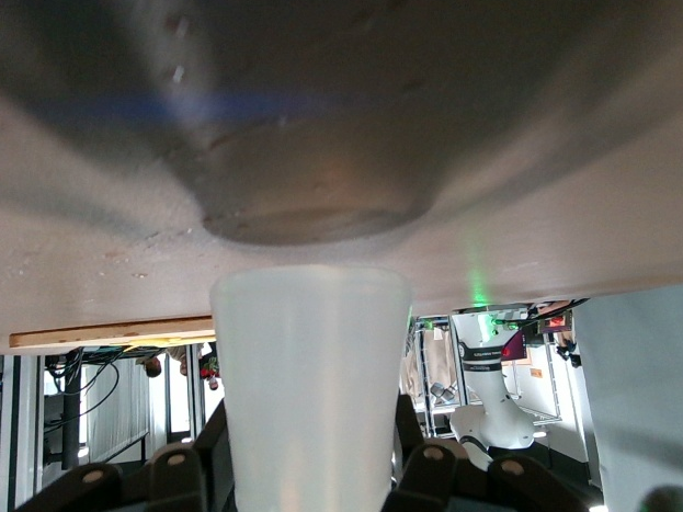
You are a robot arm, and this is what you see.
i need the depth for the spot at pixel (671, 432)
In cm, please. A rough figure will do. 154 cm.
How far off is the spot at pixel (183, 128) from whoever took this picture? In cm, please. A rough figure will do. 7 cm.
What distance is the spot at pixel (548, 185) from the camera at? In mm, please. 123 mm.
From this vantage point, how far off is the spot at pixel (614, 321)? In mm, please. 1764 mm.
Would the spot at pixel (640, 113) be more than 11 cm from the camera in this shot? No.
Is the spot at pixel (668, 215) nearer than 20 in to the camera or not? Yes.
